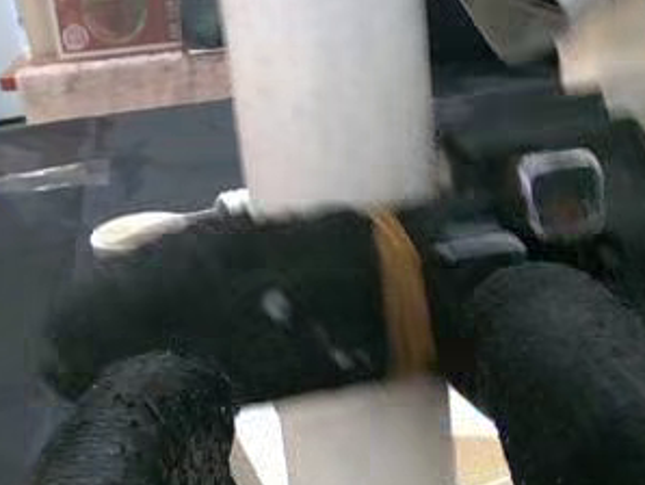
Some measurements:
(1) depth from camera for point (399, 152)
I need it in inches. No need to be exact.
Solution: 5 in
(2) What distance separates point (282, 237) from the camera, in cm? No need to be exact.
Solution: 12 cm
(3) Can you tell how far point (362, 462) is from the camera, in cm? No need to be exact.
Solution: 15 cm
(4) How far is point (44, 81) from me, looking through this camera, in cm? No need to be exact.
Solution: 110 cm
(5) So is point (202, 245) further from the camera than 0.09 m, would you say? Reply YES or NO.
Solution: YES
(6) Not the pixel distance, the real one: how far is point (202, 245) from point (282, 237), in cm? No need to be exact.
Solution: 1 cm
